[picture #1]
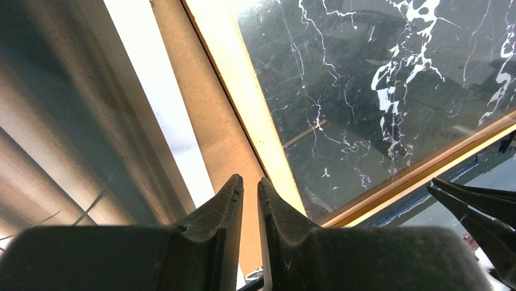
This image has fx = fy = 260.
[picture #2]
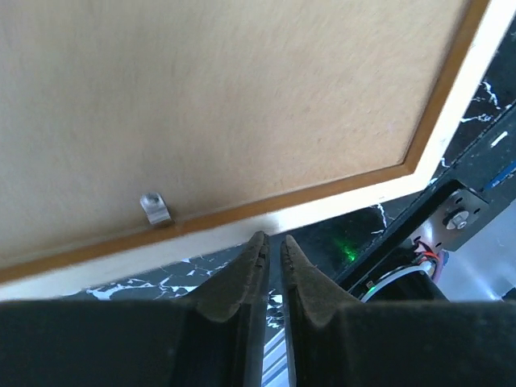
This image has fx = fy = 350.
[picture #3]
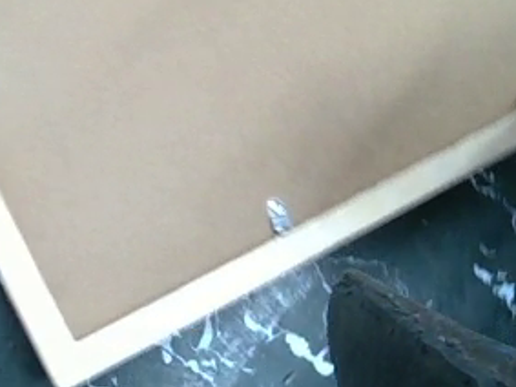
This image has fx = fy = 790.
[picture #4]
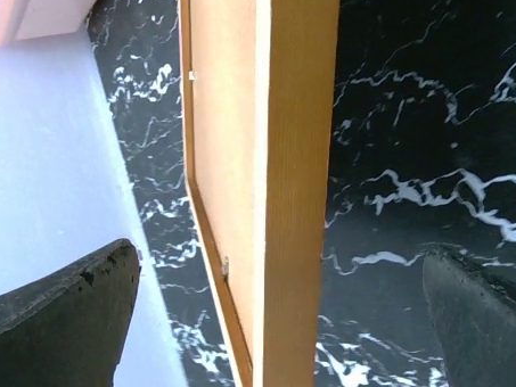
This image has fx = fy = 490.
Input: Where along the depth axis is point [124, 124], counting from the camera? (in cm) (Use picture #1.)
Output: About 13.9 centimeters.
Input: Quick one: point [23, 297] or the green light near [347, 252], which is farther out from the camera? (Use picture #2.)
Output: The green light near [347, 252].
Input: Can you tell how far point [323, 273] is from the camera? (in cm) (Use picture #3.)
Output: About 40.8 centimeters.
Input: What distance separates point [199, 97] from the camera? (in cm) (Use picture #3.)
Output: About 38.9 centimeters.
